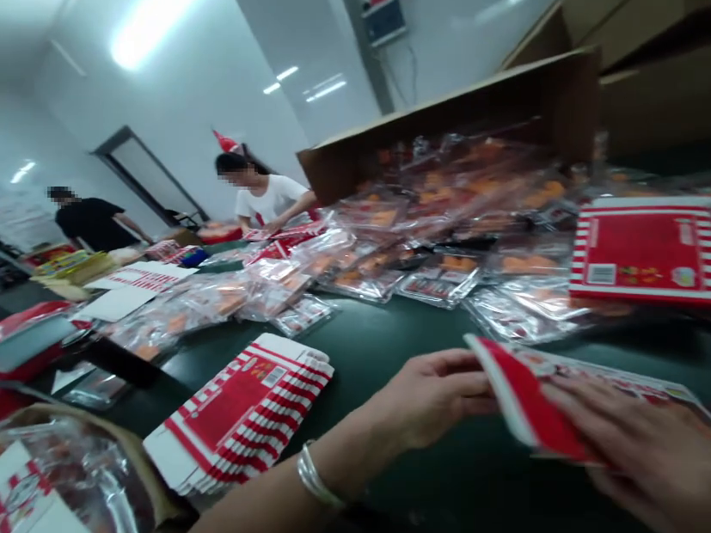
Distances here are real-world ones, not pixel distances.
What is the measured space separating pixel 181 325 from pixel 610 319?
0.93m

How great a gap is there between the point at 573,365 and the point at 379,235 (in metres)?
0.53

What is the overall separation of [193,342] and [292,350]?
0.46 metres

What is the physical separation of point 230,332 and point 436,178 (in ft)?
2.74

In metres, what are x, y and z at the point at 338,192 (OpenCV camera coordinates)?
(-0.064, -0.334, 0.916)

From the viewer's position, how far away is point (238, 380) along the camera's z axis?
440mm

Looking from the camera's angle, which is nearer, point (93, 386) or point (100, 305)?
point (93, 386)

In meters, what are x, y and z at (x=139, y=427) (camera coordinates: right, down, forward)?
(-0.496, 0.493, 0.561)

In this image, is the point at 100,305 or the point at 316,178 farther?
the point at 100,305

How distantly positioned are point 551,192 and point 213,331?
0.95 meters

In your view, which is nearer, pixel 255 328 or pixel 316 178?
pixel 255 328

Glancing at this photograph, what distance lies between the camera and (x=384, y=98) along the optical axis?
5.242 ft

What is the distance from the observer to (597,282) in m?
0.44

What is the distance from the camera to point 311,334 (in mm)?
590

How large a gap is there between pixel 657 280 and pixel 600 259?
0.217ft

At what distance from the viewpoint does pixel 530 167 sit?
2.536ft

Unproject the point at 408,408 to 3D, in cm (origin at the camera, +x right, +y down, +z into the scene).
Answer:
(3.9, 14.7, 21.9)

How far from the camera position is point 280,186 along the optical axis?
1.53m

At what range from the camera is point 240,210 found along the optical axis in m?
1.74

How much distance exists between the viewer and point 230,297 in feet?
2.42

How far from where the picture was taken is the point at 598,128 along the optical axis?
646 mm
